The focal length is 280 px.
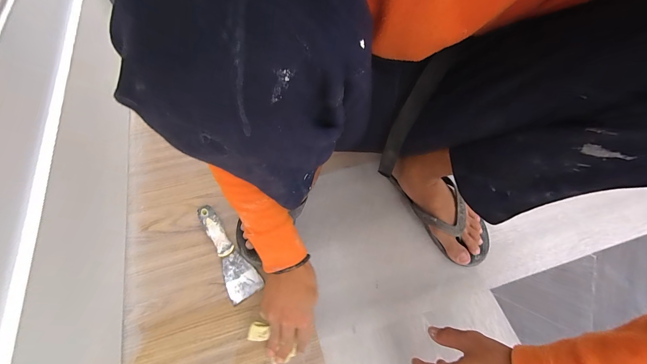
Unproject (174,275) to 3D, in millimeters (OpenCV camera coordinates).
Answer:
(-266, 167, 501)

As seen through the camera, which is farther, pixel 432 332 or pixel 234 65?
pixel 432 332

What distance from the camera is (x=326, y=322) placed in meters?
0.46

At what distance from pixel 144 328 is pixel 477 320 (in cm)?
54.5

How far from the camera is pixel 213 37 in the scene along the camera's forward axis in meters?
0.10

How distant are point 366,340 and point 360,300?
60 mm

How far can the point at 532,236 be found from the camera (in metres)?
0.54

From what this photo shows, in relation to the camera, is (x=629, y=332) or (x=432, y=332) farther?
(x=432, y=332)

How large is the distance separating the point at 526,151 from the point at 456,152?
0.335ft

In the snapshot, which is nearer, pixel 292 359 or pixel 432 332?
pixel 432 332

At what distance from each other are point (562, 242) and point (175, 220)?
74.7 centimetres

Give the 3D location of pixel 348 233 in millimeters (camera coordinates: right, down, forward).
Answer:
(49, 99, 537)

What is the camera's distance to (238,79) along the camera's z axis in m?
0.11

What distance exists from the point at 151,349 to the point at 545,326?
0.63 metres

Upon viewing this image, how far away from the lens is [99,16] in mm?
645

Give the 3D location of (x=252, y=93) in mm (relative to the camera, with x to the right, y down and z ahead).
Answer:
(-30, -37, 117)

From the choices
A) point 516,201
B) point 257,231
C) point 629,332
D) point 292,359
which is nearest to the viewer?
point 629,332

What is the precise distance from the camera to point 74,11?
55.9 cm

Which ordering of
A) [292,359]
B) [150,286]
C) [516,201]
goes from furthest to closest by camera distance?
1. [150,286]
2. [292,359]
3. [516,201]

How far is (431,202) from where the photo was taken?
507mm

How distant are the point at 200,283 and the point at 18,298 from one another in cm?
22.7

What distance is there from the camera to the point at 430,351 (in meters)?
0.44

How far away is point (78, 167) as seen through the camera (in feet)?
1.48
